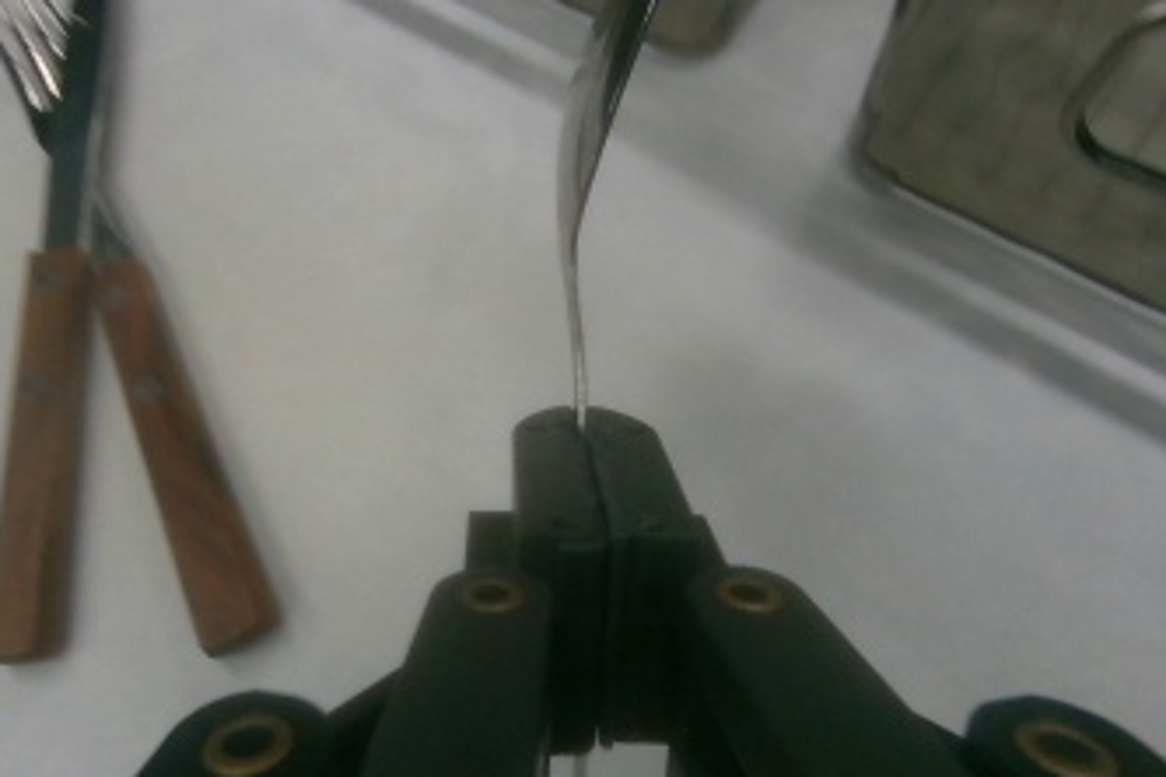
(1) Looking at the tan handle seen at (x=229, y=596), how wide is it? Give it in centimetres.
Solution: 1.4
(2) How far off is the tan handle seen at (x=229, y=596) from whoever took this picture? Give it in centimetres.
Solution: 15.6
